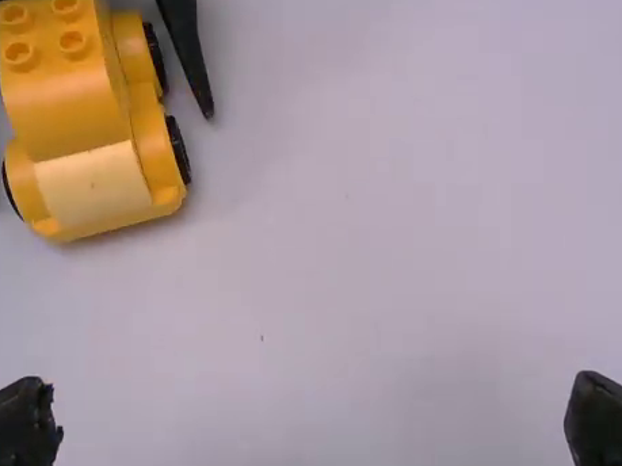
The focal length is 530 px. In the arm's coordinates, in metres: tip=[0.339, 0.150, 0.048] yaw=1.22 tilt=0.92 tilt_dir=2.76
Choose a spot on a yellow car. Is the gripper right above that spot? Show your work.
Yellow car: pixel (65, 117)
Spot straight below the gripper: (301, 436)
Error right in the image ≈ -0.073 m
Error up in the image ≈ 0.087 m
Image right, in the arm's axes = (cos(yaw), sin(yaw)) = (cos(1.22), sin(1.22)) = (0.344, 0.939)
Image up, in the arm's axes = (-sin(yaw), cos(yaw)) = (-0.939, 0.344)
Move = error right * image right + error up * image up = -0.073 * (0.344, 0.939) + 0.087 * (-0.939, 0.344) = (-0.107, -0.039) m
New position = tip + move = (0.339, 0.150) + (-0.107, -0.039) = (0.232, 0.111) m
Length of the move = sqrt((-0.107)^2 + (-0.039)^2) = 0.114 m
Lined up (within 0.02 m)? 0.114 >= 0.02, so no
